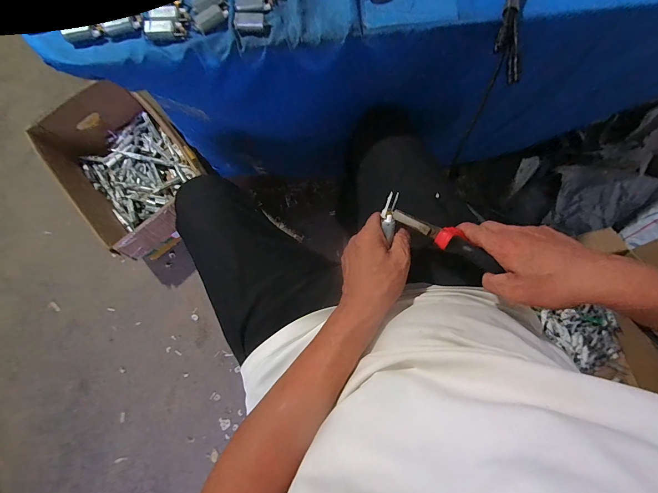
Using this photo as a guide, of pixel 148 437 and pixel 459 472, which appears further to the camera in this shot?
pixel 148 437

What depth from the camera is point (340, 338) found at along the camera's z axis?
0.298 meters

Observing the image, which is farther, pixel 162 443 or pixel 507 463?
pixel 162 443

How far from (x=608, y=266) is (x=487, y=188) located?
0.745 m

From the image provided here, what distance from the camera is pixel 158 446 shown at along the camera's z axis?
854mm

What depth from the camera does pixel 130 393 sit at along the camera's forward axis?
891 mm

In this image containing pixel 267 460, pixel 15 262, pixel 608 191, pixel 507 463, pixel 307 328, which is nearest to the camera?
pixel 507 463

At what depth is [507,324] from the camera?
32.0cm

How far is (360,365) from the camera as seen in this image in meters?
0.300

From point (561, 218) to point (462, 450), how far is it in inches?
33.10

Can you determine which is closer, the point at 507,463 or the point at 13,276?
the point at 507,463

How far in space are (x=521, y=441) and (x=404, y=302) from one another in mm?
159

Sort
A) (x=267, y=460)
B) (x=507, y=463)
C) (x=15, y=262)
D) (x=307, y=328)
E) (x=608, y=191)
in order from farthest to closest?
1. (x=15, y=262)
2. (x=608, y=191)
3. (x=307, y=328)
4. (x=267, y=460)
5. (x=507, y=463)

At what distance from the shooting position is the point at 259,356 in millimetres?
389

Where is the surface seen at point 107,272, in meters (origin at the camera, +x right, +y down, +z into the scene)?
(-0.669, 0.078, 0.939)

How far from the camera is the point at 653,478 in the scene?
0.162 meters

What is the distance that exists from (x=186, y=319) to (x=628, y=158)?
4.017 feet

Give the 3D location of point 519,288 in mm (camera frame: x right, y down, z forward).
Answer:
(177, 39, 288)

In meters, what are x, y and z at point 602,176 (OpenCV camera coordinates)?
(0.672, -0.171, 0.763)

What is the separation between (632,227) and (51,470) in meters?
1.637

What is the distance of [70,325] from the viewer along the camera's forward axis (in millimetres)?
926

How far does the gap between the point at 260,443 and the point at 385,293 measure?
0.176 meters

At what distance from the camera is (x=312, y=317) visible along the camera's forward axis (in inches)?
14.98
